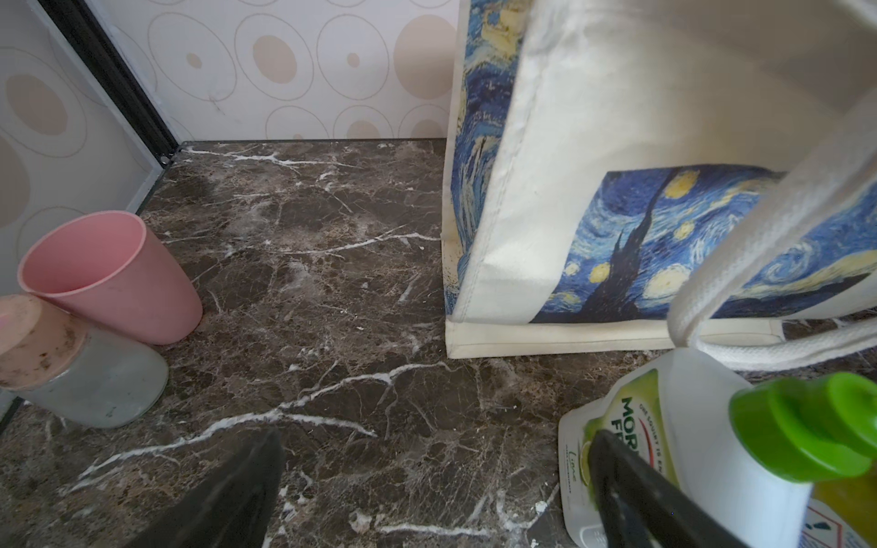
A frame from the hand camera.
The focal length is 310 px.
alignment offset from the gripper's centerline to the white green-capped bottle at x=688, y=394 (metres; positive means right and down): [0.117, 0.022]
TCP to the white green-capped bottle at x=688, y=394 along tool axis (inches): 1.6
